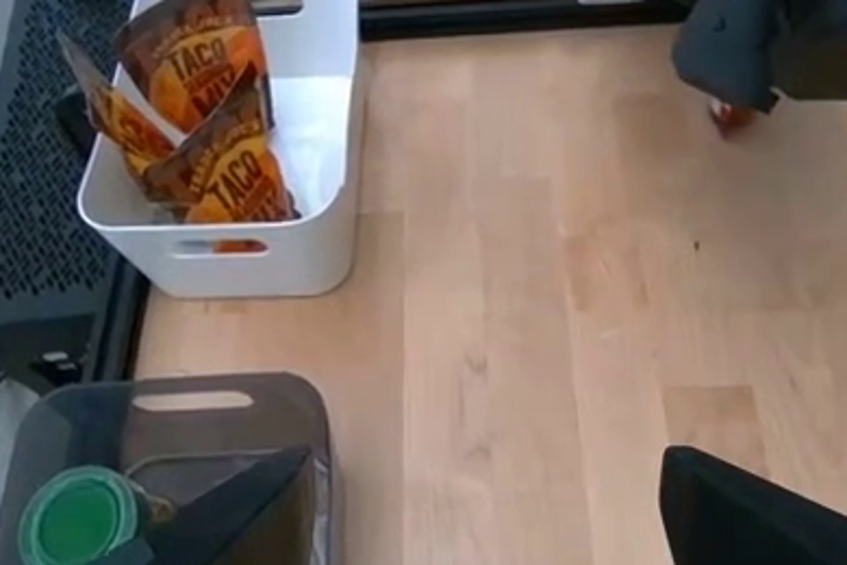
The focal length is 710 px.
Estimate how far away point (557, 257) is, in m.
0.423
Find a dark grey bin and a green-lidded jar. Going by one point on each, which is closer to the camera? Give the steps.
Dark grey bin: pixel (196, 409), depth ≈ 33.5 cm
Green-lidded jar: pixel (81, 518), depth ≈ 25.7 cm
Depths: 25.7 < 33.5
Answer: green-lidded jar
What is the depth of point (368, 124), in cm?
47.7
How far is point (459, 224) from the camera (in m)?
0.437
